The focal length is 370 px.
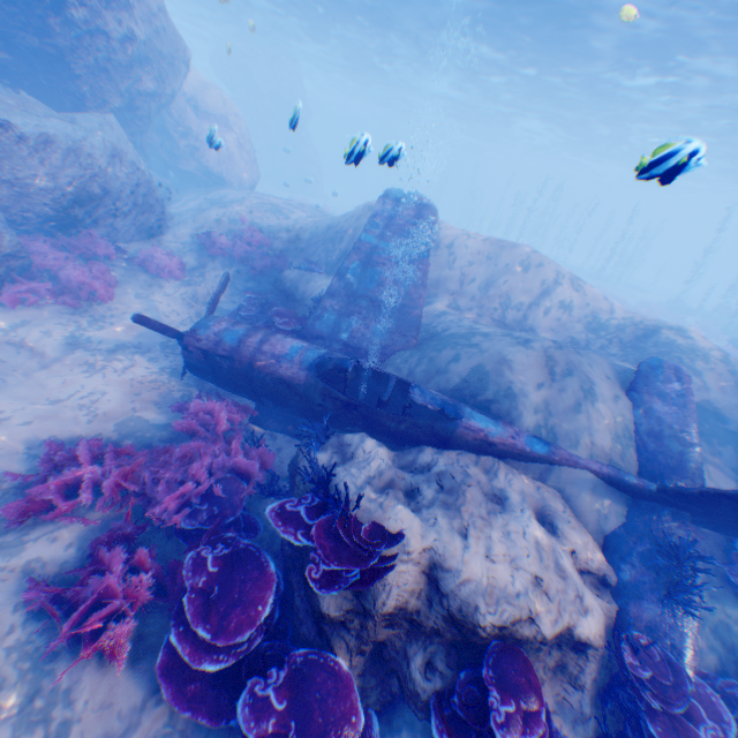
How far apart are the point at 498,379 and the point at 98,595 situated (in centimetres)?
635

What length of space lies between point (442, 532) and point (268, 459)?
3.46 metres

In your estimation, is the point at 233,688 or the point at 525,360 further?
the point at 525,360

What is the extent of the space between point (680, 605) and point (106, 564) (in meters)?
7.33

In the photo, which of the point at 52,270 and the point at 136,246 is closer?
the point at 52,270

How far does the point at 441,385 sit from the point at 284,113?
47811mm

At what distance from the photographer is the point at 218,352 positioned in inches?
284

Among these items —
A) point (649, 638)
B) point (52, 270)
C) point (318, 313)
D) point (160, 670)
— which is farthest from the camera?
point (52, 270)

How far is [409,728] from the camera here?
14.3 feet

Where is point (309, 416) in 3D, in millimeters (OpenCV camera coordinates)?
(-1148, 925, 7133)

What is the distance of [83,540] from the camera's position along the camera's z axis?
15.9 feet

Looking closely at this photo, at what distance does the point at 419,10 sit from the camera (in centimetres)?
2102

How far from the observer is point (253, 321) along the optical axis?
10562mm

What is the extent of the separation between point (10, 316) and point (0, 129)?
4.19 metres

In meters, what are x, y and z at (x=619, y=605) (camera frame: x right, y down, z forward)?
(3.42, 3.24, 5.04)

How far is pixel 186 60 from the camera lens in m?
15.2

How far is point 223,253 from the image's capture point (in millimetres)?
13312

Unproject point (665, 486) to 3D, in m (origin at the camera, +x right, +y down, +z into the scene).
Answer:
(4.43, 1.74, 5.50)

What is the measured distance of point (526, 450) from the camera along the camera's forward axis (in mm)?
5891

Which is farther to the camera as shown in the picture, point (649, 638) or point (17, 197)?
point (17, 197)

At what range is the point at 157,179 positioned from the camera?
19094mm

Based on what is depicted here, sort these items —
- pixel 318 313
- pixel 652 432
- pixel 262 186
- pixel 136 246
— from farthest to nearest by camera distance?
pixel 262 186 > pixel 136 246 > pixel 318 313 > pixel 652 432

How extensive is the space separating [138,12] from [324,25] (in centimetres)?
2143
